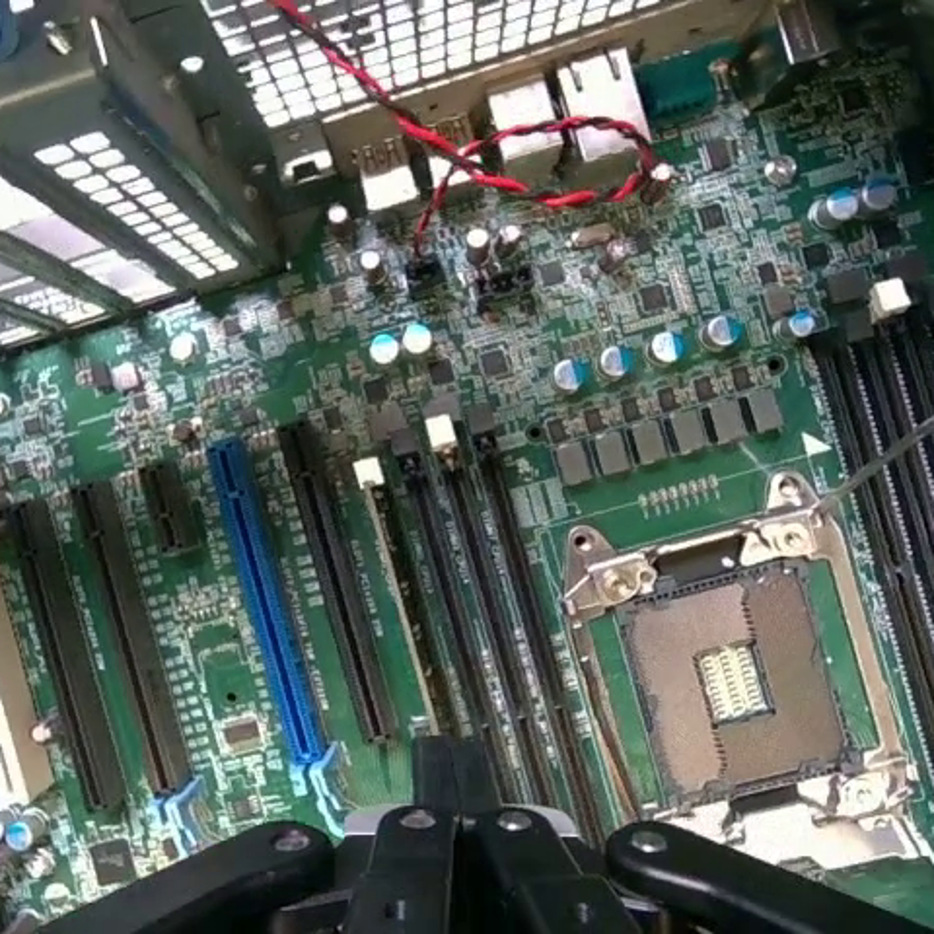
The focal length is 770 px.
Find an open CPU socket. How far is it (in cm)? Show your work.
Pixel: (722, 672)
Endpoints: (640, 717), (875, 656)
Size in pixels = sqrt((875 - 640)^2 + (717 - 656)^2) = 243 px
True size ≈ 6.5 cm
Distance = focal length * true size / size in pixels = 770 * 6.5 / 243 = 20.6 cm
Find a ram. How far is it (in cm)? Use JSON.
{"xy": [395, 565], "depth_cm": 20.8}
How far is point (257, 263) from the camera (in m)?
0.208
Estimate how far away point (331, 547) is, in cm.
20.5
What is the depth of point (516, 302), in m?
0.212
